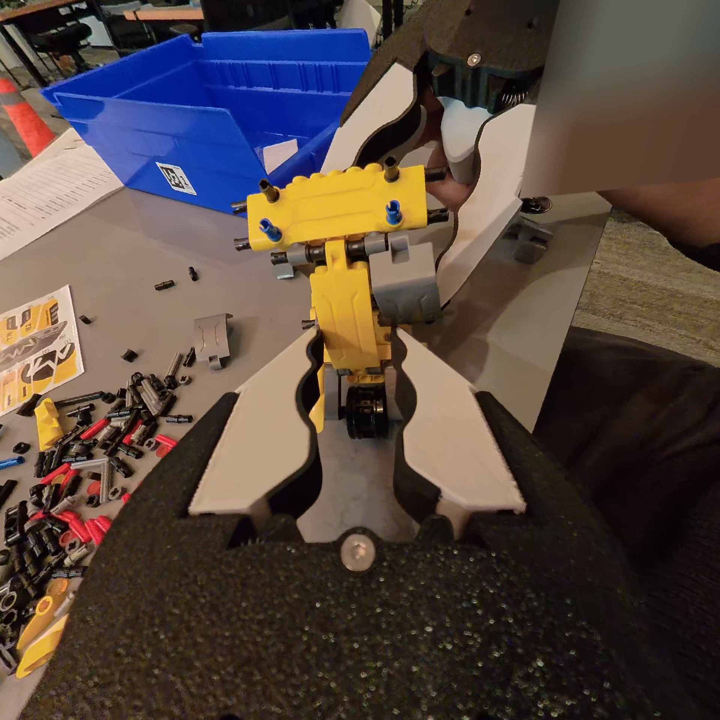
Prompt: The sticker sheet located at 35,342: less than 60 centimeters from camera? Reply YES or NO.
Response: YES

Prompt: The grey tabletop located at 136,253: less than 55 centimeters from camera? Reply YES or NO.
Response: YES

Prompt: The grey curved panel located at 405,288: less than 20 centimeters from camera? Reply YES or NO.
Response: YES

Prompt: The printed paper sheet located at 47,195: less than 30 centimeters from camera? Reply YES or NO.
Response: NO

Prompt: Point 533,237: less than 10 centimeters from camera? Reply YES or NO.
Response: NO

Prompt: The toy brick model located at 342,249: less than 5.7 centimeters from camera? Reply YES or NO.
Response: NO

